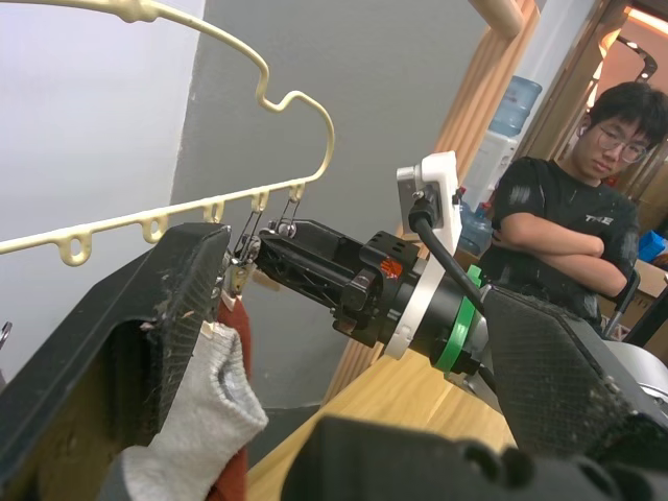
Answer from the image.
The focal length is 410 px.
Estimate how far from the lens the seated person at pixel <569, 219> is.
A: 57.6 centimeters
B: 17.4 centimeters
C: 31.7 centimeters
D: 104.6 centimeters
D

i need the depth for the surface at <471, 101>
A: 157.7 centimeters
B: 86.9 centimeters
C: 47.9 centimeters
C

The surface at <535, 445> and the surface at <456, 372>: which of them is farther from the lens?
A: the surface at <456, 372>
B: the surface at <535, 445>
A

